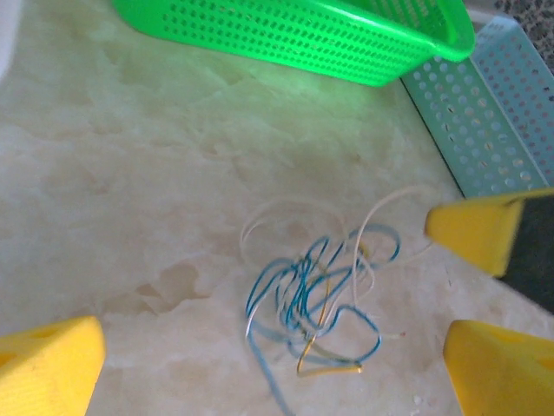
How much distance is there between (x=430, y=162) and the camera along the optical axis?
40.3cm

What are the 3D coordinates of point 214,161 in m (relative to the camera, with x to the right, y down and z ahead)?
(-0.048, -0.036, 0.264)

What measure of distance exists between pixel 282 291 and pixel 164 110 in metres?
0.16

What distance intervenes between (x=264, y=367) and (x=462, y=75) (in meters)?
0.36

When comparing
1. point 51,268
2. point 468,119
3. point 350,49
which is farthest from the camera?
point 468,119

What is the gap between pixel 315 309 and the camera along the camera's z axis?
0.26 meters

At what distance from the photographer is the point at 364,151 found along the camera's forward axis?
353 mm

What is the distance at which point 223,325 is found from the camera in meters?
0.22

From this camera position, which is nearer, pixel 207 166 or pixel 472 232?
pixel 472 232

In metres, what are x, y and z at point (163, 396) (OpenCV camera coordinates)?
(-0.064, 0.106, 0.189)

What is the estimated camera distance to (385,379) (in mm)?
261

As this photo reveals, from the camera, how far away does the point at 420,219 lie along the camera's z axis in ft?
1.17

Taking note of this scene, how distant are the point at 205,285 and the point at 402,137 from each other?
0.29 meters

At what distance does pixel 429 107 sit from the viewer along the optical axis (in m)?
0.42

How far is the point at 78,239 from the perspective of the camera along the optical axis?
19.9 centimetres

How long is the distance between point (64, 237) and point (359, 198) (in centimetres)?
24.0

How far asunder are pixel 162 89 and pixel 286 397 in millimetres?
242

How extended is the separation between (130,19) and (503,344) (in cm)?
30.5

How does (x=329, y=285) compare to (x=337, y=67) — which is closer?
(x=329, y=285)

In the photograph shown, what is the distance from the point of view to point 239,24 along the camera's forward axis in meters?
0.27

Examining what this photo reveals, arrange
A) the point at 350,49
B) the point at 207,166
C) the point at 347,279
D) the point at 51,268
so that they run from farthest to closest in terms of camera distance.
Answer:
1. the point at 350,49
2. the point at 347,279
3. the point at 207,166
4. the point at 51,268

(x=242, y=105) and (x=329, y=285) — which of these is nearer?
(x=329, y=285)

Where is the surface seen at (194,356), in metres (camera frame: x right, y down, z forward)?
(-0.050, 0.090, 0.205)
